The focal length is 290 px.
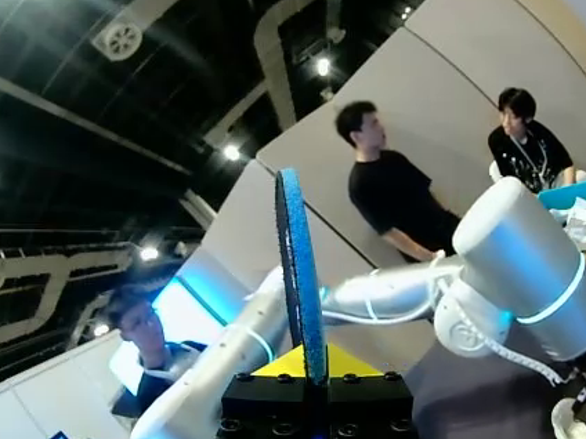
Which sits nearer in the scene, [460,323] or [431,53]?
[460,323]

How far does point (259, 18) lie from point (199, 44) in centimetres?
96.6

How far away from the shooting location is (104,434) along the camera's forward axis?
181.9 cm

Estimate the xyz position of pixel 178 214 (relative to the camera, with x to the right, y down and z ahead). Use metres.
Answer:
(-2.488, -0.131, 6.017)

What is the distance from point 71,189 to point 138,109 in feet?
5.363

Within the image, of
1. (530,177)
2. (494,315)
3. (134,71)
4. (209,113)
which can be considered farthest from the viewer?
(209,113)

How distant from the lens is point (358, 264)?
1.633 m

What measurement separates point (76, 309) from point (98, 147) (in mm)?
3343

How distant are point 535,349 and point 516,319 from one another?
44.2 cm

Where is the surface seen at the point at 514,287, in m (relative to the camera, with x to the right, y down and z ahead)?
(0.191, 0.057, 0.193)

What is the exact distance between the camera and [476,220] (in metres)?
0.220

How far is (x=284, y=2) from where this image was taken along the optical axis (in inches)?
137.54

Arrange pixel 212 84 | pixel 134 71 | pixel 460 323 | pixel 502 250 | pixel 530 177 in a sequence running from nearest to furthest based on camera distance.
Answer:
pixel 502 250
pixel 460 323
pixel 530 177
pixel 134 71
pixel 212 84

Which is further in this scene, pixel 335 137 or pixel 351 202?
pixel 335 137

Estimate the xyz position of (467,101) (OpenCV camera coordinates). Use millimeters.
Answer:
(1178, -844, 1629)

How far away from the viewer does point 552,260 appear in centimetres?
17.2

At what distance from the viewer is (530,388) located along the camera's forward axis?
372mm

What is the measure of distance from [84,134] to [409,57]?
400.1 cm

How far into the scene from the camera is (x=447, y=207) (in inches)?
71.14

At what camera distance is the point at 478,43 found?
1454mm

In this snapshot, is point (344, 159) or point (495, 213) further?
point (344, 159)

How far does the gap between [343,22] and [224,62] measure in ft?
7.560

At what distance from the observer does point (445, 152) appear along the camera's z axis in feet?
5.741
